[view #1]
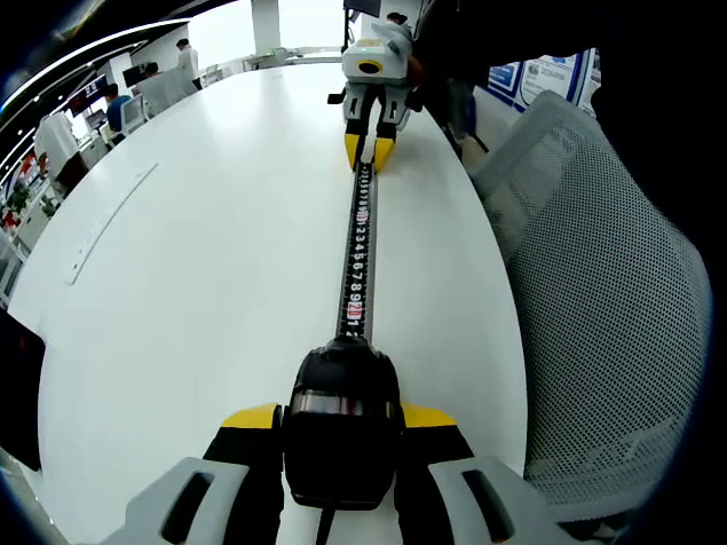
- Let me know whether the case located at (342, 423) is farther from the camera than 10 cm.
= No
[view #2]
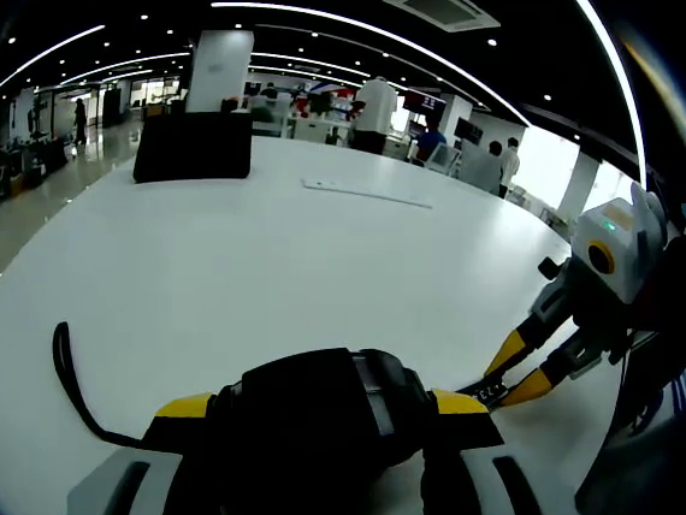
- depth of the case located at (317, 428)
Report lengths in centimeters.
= 5.6
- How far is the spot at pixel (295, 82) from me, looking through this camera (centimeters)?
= 528.9
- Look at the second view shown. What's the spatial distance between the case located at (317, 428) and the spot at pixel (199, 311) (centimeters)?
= 15.4
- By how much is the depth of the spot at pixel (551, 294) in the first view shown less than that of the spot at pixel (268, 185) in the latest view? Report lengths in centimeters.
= 20.2
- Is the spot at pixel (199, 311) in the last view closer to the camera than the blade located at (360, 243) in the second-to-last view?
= Yes
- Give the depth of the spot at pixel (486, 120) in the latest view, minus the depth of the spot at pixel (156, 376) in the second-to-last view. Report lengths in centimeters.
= 534.2
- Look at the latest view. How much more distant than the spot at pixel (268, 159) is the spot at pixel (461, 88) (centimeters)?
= 404.1
